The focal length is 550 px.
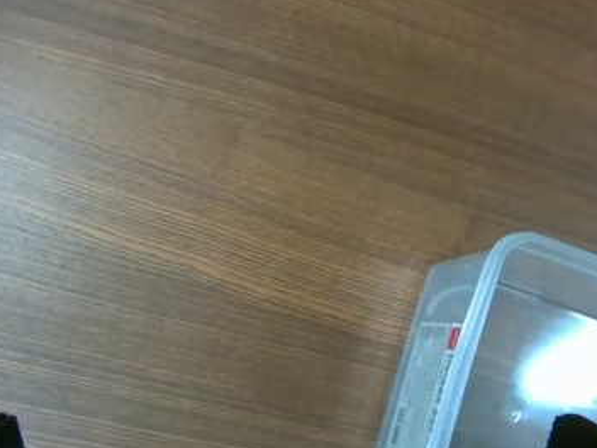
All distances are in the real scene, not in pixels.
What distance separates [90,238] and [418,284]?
0.209 meters

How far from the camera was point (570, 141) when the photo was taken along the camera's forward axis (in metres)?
0.398

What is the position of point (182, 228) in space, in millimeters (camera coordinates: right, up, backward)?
(-72, -3, -339)

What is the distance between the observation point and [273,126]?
1.176ft

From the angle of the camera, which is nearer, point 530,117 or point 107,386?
point 107,386

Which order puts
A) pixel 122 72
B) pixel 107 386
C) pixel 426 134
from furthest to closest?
pixel 426 134 > pixel 122 72 > pixel 107 386

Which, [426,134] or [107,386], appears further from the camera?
[426,134]

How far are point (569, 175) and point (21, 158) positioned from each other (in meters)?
0.364

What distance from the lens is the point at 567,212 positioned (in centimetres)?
39.1

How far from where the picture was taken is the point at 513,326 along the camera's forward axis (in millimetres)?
372

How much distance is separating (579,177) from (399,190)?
5.37 inches

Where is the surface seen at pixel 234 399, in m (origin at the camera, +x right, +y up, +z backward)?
(-0.039, -0.108, -0.333)

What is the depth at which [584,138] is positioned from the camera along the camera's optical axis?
1.314 ft

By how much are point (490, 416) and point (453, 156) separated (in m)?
0.176

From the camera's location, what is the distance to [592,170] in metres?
0.399

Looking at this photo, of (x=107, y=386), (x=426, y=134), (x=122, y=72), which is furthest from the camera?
(x=426, y=134)

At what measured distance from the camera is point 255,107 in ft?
1.174

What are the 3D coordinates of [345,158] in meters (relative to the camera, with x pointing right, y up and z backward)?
(0.030, 0.042, -0.365)

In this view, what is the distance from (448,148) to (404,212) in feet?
0.183

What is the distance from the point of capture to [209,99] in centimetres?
35.3

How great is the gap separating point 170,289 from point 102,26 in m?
0.169

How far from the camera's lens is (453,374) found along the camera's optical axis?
0.261 metres

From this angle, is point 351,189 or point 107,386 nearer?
point 107,386
